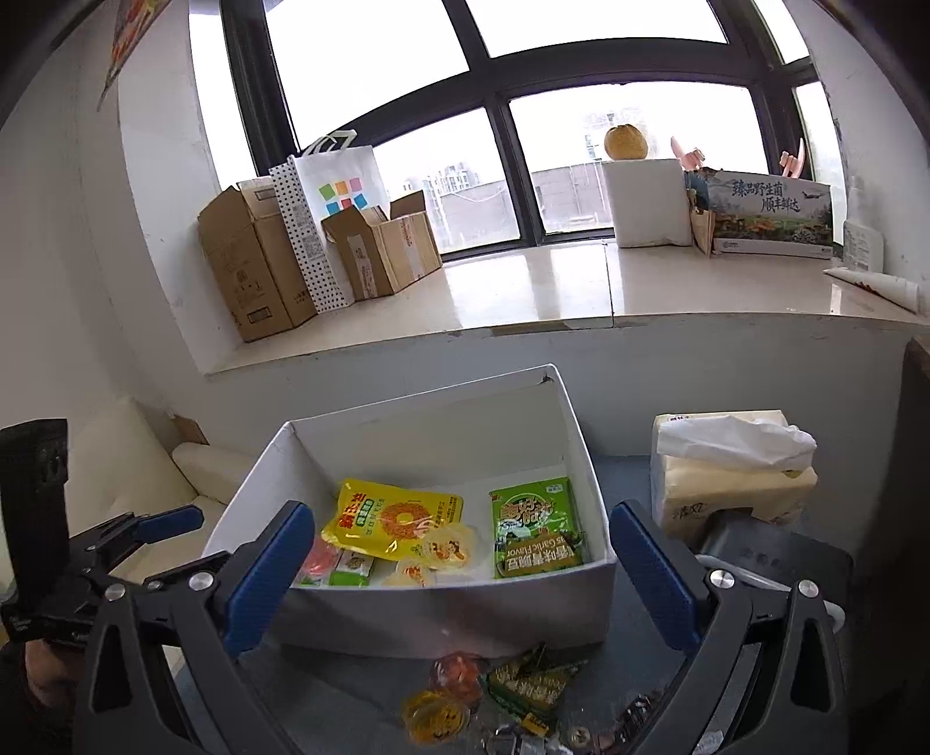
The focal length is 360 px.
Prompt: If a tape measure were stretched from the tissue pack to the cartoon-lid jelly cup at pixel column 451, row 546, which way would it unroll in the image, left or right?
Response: left

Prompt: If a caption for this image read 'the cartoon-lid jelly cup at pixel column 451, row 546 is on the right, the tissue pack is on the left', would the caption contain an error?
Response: yes

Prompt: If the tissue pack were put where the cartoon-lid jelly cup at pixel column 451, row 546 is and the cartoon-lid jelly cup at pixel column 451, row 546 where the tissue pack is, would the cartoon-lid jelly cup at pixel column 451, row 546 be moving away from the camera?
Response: no

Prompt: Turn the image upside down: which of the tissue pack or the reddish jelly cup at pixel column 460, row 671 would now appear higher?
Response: the reddish jelly cup

